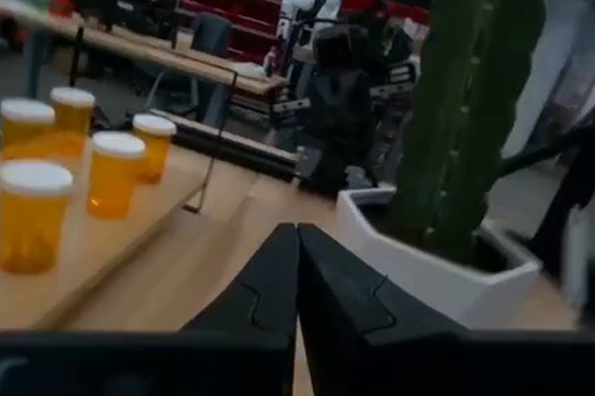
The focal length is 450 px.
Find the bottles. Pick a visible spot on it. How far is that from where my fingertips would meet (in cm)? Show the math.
Where the fingertips would meet: pixel (303, 249), depth ≈ 11.0 cm
Bottles: pixel (36, 202), depth ≈ 28.2 cm
Forward = object depth − fingertip depth = 28.2 − 11.0 = 17.2 cm
Right of the fingertips ≈ -15.1 cm
Down from the fingertips ≈ 0.1 cm
Total distance = √(forward² + right² + down²) = √(17.2² + (-15.1)² + 0.1²) = 22.9 cm
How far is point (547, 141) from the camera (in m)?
0.688
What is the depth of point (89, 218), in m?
0.392
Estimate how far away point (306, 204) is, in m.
0.691
